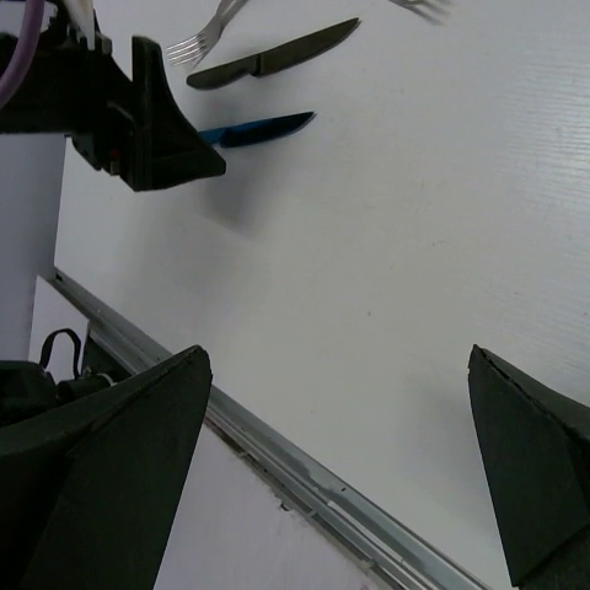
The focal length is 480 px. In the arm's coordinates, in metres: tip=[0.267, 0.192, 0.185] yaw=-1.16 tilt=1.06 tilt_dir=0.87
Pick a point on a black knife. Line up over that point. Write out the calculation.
Black knife: at (291, 54)
Where the gripper would land: (530, 332)
Error right in the image ≈ -0.192 m
Error up in the image ≈ 0.222 m
Image right, in the arm's axes = (cos(yaw), sin(yaw)) = (cos(-1.16), sin(-1.16)) = (0.399, -0.917)
Image up, in the arm's axes = (-sin(yaw), cos(yaw)) = (0.917, 0.399)
Move = error right · image right + error up · image up = -0.192 · (0.399, -0.917) + 0.222 · (0.917, 0.399) = (0.127, 0.265) m
Target = tip + move = (0.267, 0.192) + (0.127, 0.265) = (0.394, 0.457) m
Length of the move = √(0.127² + 0.265²) = 0.294 m
Already lined up (within 0.02 m)? 0.294 ≥ 0.02, so no
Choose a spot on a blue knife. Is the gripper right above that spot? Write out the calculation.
Blue knife: at (248, 134)
Where the gripper would land: (530, 332)
Error right in the image ≈ -0.249 m
Error up in the image ≈ 0.167 m
Image right, in the arm's axes = (cos(yaw), sin(yaw)) = (cos(-1.16), sin(-1.16)) = (0.399, -0.917)
Image up, in the arm's axes = (-sin(yaw), cos(yaw)) = (0.917, 0.399)
Move = error right · image right + error up · image up = -0.249 · (0.399, -0.917) + 0.167 · (0.917, 0.399) = (0.054, 0.295) m
Target = tip + move = (0.267, 0.192) + (0.054, 0.295) = (0.321, 0.487) m
Length of the move = √(0.054² + 0.295²) = 0.300 m
Lined up (within 0.02 m)? 0.300 ≥ 0.02, so no
